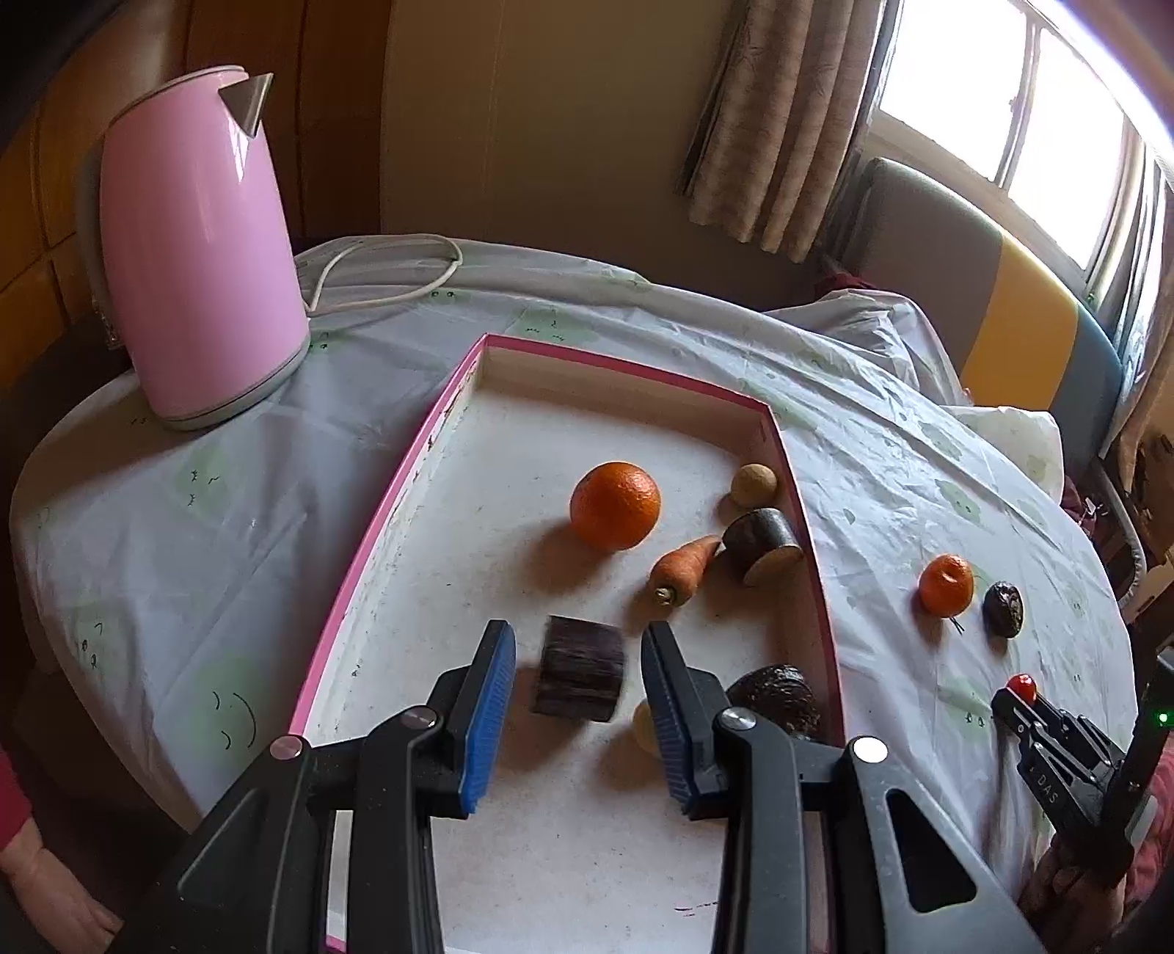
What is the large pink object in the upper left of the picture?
An electric kettle

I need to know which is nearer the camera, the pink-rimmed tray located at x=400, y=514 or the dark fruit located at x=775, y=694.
The dark fruit.

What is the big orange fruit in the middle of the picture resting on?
A white tray with pink edges

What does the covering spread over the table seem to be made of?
It seems to be made of thin plastic.

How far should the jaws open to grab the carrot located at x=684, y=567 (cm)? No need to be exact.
2 cm.

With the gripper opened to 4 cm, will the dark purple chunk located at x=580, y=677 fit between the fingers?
Yes.

